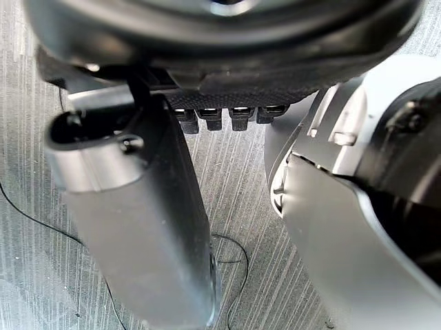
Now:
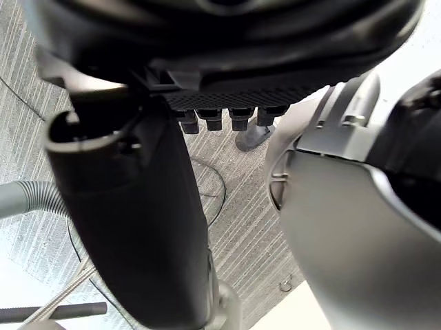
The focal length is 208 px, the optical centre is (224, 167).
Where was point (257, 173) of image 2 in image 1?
[269, 232]
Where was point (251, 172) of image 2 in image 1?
[264, 232]
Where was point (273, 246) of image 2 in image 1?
[307, 291]
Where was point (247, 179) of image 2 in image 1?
[262, 238]
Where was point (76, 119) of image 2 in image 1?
on the gripper
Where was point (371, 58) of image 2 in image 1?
on the gripper
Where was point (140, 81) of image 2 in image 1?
on the gripper
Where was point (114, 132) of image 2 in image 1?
on the gripper
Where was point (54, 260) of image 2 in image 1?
out of view
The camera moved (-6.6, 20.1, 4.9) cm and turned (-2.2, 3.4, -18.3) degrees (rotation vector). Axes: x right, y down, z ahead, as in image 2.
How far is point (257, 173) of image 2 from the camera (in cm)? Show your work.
Same point in image 1: (269, 232)
Lens distortion: small
With the camera's turn undone = (269, 232) rotated by (2.2, -3.4, 18.3) degrees = (235, 232)
Shift in y = 232 − 173 = 59 px
Pixels from centre = 232 − 167 = 65 px
Depth = (focal length × move down − pixels from centre × move ahead) / shift = (208 × 20.1 − 65 × 4.9) / 59 = (4180.8 − 318.5) / 59 = 3862.3 / 59 = 65.5 cm
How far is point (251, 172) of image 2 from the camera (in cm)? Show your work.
Same point in image 1: (264, 232)
Lens distortion: small
With the camera's turn undone = (264, 232) rotated by (2.2, -3.4, 18.3) degrees = (230, 230)
Shift in y = 230 − 172 = 58 px
Pixels from centre = 230 − 167 = 63 px
Depth = (focal length × move down − pixels from centre × move ahead) / shift = (208 × 20.1 − 63 × 4.9) / 58 = (4180.8 − 308.7) / 58 = 3872.1 / 58 = 66.8 cm
